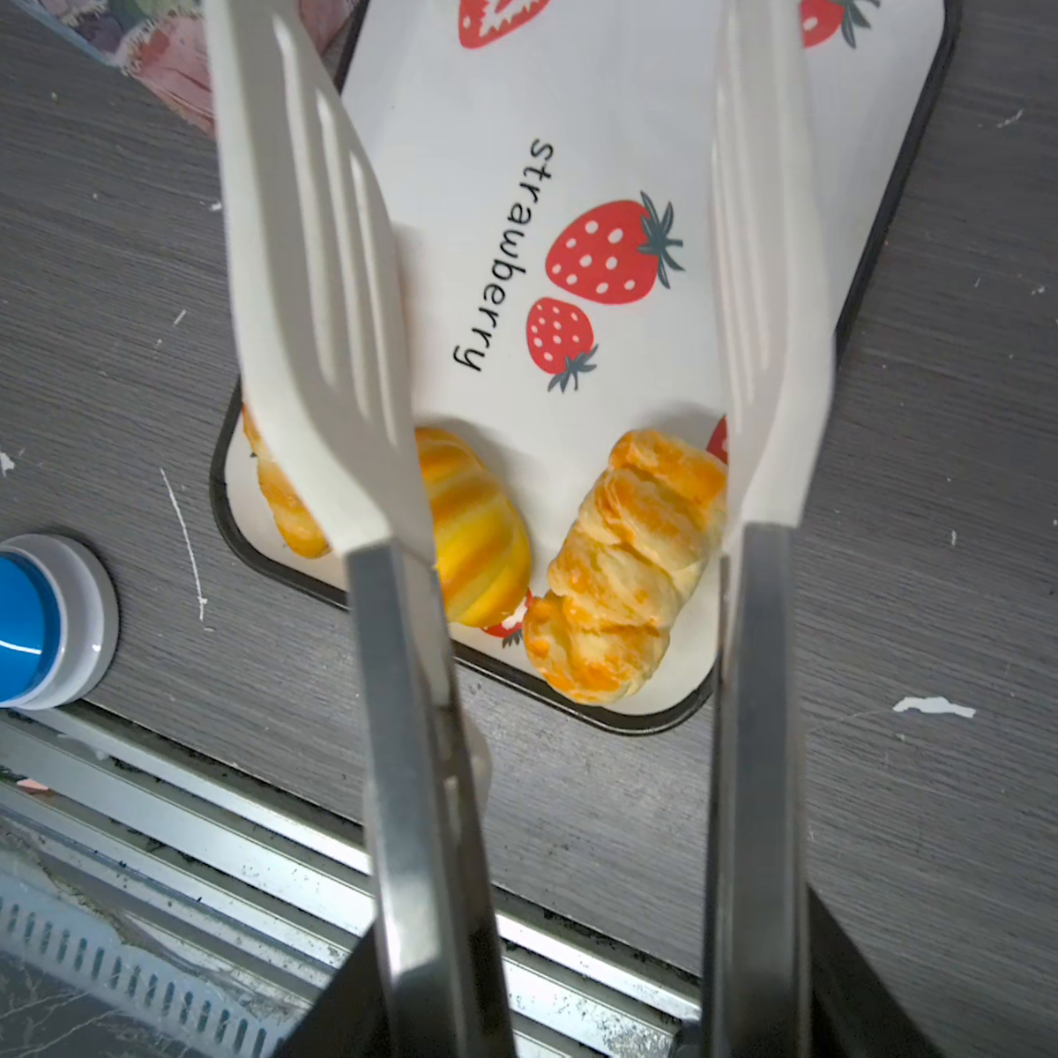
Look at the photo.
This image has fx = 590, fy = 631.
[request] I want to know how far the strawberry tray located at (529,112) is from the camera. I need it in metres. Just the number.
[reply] 0.286
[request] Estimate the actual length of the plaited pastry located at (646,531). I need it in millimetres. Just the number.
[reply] 106
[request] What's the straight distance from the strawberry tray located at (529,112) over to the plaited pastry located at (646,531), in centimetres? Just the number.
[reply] 20.4
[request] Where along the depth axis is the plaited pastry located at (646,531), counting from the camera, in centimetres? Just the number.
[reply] 23.4
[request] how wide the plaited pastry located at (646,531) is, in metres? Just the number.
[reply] 0.055
